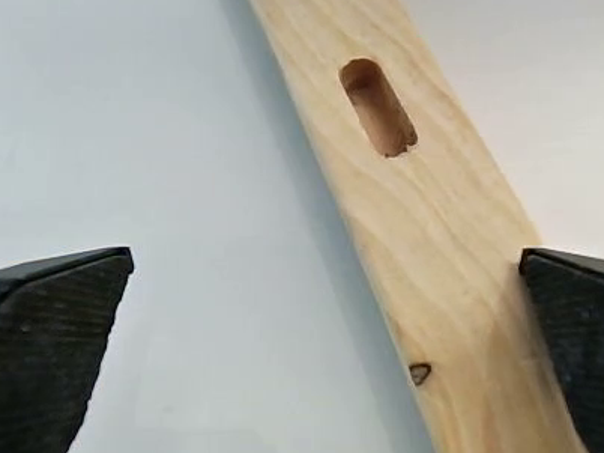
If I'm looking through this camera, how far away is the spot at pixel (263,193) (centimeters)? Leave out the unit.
13.8
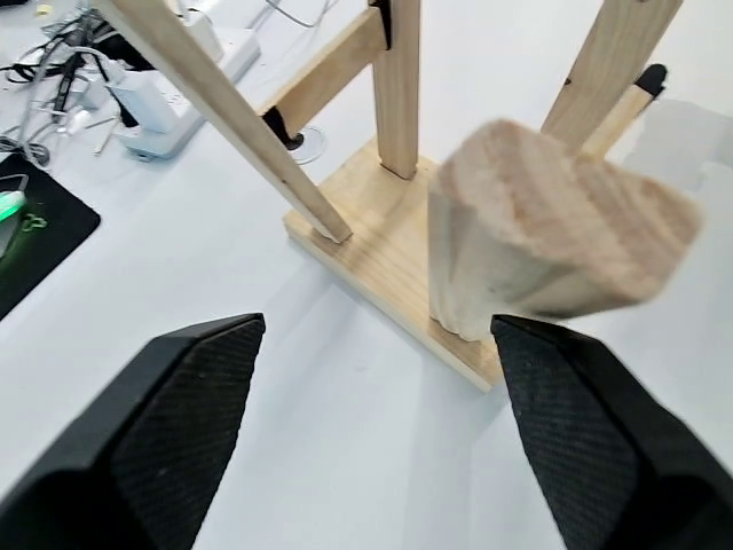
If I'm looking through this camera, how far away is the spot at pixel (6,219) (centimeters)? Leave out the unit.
41.7
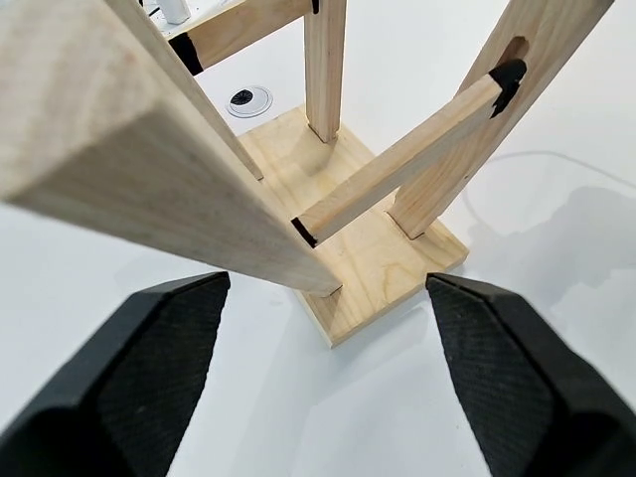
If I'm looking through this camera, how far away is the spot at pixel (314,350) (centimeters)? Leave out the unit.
23.6
